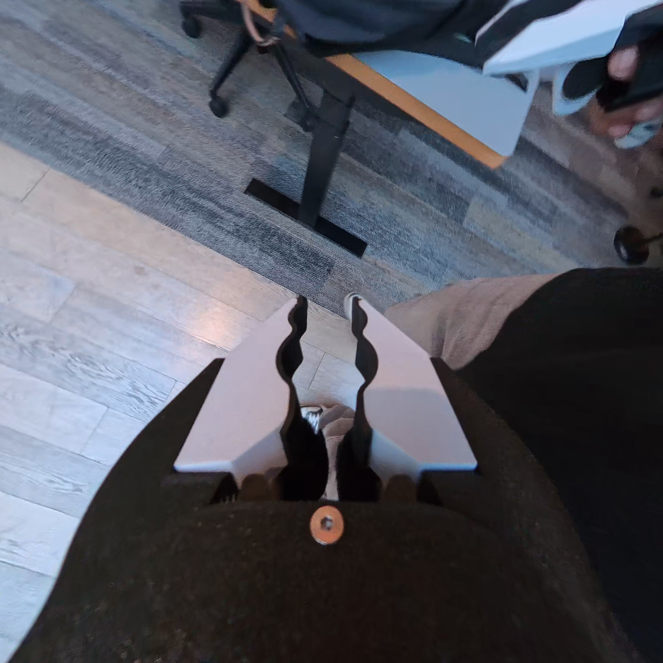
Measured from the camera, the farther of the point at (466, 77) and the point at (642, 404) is the point at (466, 77).
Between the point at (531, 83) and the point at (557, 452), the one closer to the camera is the point at (557, 452).
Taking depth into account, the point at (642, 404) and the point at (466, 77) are 68.2 cm apart.
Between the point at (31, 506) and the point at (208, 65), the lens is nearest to the point at (31, 506).
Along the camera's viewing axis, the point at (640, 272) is 22.8 cm out.
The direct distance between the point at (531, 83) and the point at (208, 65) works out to 132.8 cm.
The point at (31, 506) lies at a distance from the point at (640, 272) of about 147.5 cm.
